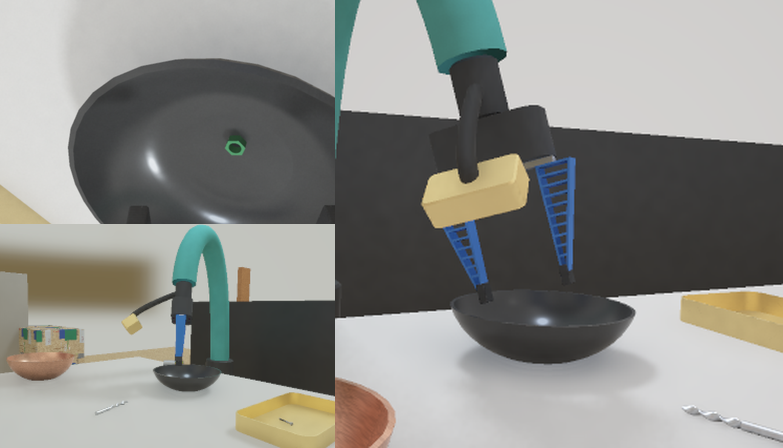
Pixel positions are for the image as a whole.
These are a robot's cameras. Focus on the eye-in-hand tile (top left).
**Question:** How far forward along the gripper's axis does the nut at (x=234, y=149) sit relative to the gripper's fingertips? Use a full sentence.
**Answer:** Ignoring sideways offset, the nut at (x=234, y=149) is ahead of the fingertips along the gripper's pointing direction by 49 mm.

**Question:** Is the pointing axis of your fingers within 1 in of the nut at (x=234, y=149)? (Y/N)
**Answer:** Y

